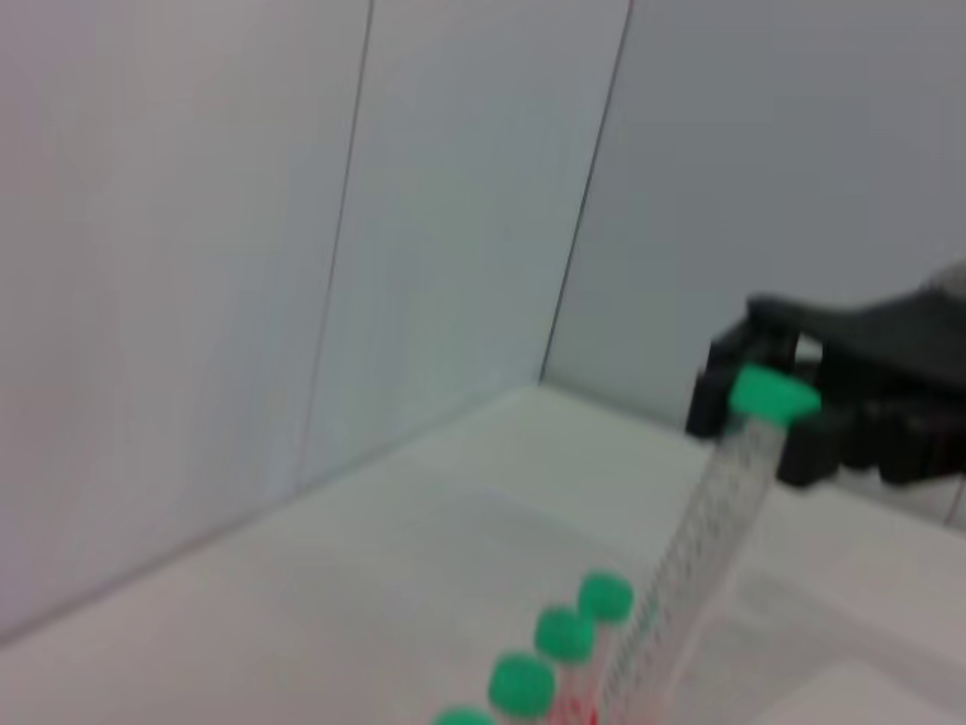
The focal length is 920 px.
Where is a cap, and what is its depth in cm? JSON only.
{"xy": [521, 683], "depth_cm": 28.7}
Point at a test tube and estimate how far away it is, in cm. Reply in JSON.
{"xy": [565, 633], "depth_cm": 31.8}
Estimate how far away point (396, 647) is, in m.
0.47
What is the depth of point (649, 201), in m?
0.82
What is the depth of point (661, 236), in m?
0.82
